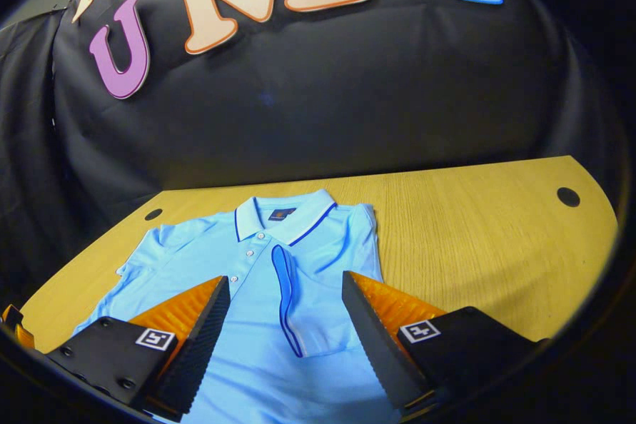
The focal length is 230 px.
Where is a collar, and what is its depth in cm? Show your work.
Location: (314, 204)
Opposite edges: (235, 225), (325, 215)
Span in pixels = √((325 − 235)² + (225 − 215)²) = 91 px
True span ≈ 13.9 cm
Distance = focal length × true span / span in pixels = 230 × 13.9 / 91 = 35.1 cm
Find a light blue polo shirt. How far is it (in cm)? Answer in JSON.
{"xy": [298, 259], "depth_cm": 25.2}
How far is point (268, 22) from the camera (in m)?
0.299
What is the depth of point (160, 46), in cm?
35.1
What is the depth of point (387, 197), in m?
0.337
